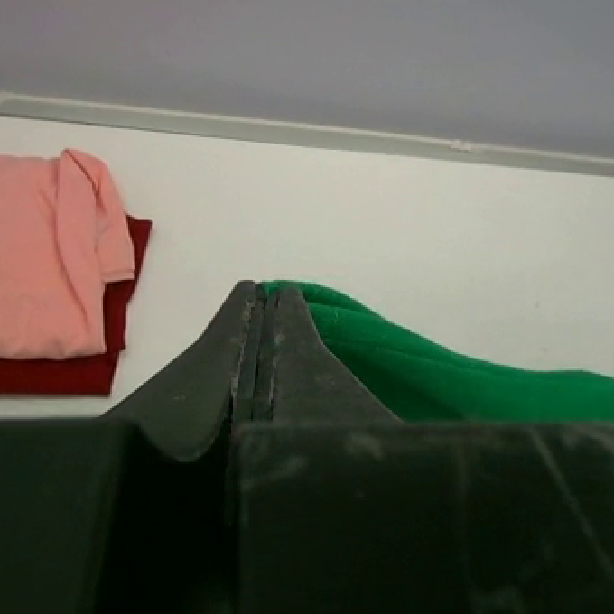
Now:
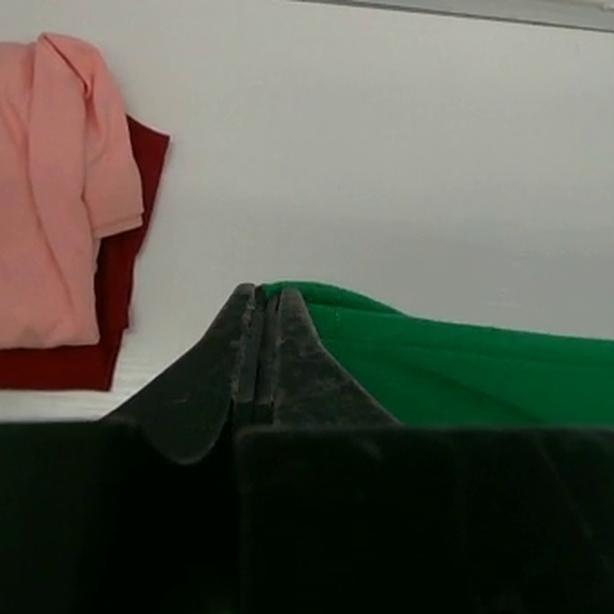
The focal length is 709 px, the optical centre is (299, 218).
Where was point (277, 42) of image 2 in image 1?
[226, 165]
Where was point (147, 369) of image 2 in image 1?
[137, 381]
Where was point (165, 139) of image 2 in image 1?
[149, 223]
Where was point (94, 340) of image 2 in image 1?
[103, 350]
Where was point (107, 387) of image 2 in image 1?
[107, 392]
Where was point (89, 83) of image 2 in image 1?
[97, 183]
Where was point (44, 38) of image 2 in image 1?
[66, 152]
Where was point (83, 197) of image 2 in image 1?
[96, 252]
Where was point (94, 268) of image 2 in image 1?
[102, 301]
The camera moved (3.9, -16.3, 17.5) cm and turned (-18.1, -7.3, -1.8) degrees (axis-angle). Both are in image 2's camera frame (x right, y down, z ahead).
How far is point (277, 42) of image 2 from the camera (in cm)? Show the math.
Same point in image 1: (226, 165)
Lens distortion: small
Corrected for the turn = (226, 165) rotated by (18.1, 7.3, 1.8) degrees = (321, -74)
Disparity in y = -74 - 42 = -116 px
Pixels from centre = -74 - 218 = -292 px
Depth = (focal length * move down - pixels from centre * move ahead) / disparity = (709 * (-16.3) - (-292) * 17.5) / (-116) = (-11556.7 - (-5110)) / (-116) = -6446.7 / (-116) = 55.6 cm
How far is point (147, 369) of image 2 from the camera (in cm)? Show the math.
Same point in image 1: (137, 381)
Lens distortion: small
Corrected for the turn = (137, 381) rotated by (18.1, 7.3, 1.8) degrees = (231, 149)
Disparity in y = 149 - 369 = -220 px
Pixels from centre = 149 - 218 = -69 px
Depth = (focal length * move down - pixels from centre * move ahead) / disparity = (709 * (-16.3) - (-69) * 17.5) / (-220) = (-11556.7 - (-1207.5)) / (-220) = -10349.2 / (-220) = 47.0 cm
